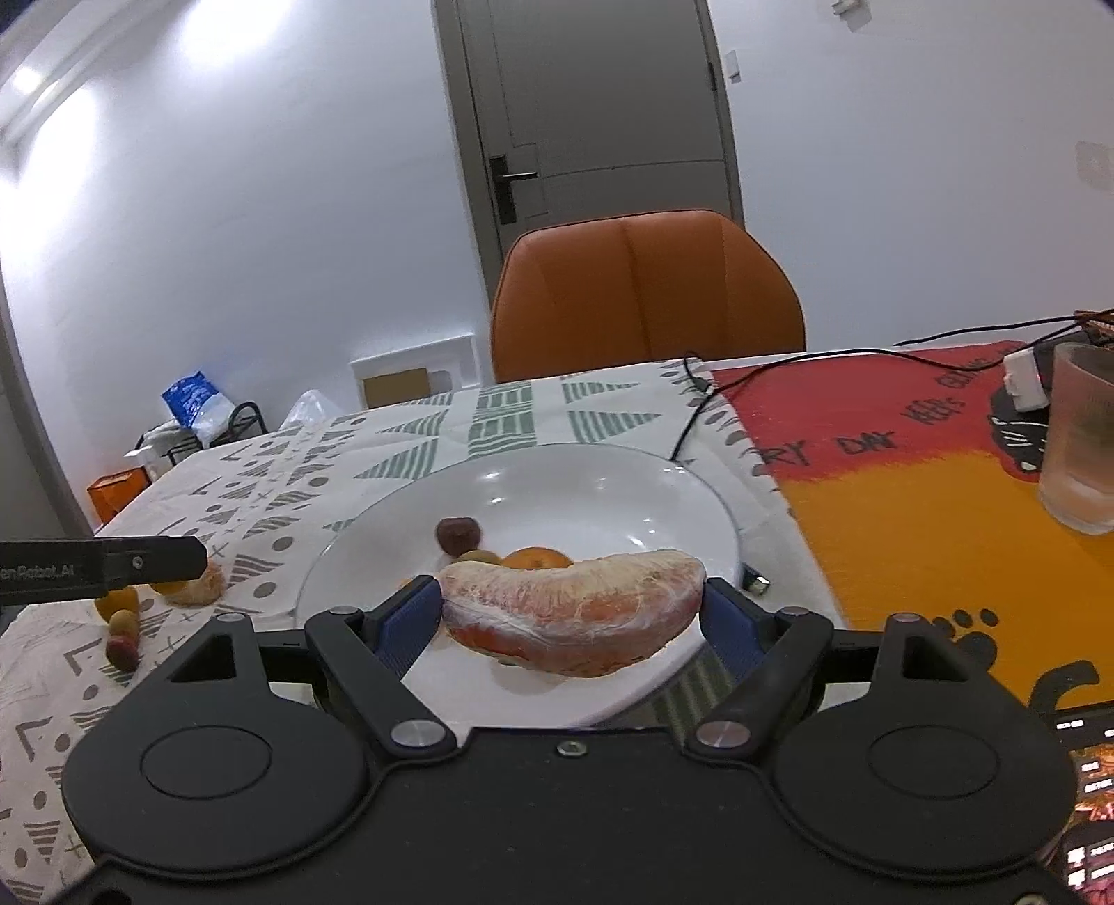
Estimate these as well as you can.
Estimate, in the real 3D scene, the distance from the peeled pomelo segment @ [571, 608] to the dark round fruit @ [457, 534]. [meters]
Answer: Around 0.166 m
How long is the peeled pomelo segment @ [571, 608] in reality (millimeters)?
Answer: Around 65 mm
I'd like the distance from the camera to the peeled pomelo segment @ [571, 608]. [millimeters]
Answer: Around 121 mm
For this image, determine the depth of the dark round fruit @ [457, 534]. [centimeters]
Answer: Around 27.5 cm
